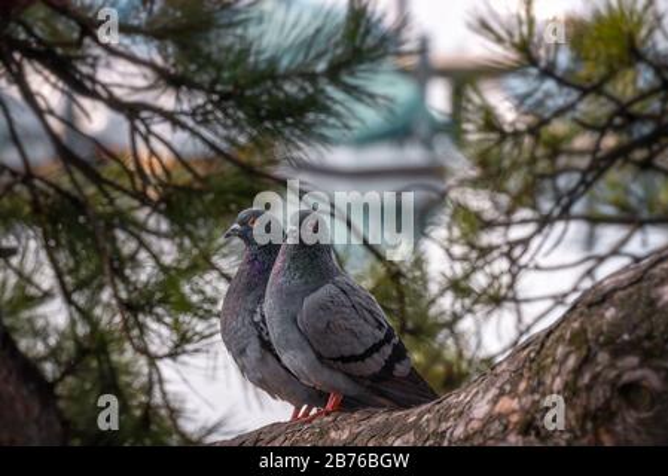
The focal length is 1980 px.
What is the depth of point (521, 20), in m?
3.10
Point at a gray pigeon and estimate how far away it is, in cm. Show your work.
Position in the image: (255, 326)
Edge pixels: (237, 217), (292, 418)
Apparent span = sqrt((292 - 237)^2 + (418 - 217)^2) = 208 px
Real span ≈ 26.0 cm
Depth = focal length * real span / apparent span = 1980 * 26.0 / 208 = 247.5 cm
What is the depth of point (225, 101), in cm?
300.4
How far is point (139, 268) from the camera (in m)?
2.99
